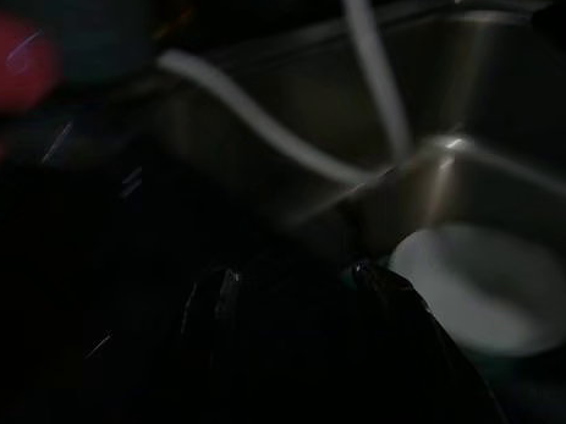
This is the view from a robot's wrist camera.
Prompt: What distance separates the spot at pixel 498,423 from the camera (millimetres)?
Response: 66 millimetres

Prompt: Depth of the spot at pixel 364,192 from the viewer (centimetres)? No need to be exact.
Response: 59 centimetres

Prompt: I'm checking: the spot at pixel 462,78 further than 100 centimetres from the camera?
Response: No

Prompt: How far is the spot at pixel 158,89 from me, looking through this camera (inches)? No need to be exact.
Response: 15 inches

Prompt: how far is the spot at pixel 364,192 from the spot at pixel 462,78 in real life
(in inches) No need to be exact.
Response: 8 inches

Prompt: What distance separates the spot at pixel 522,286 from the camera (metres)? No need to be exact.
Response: 0.48 metres

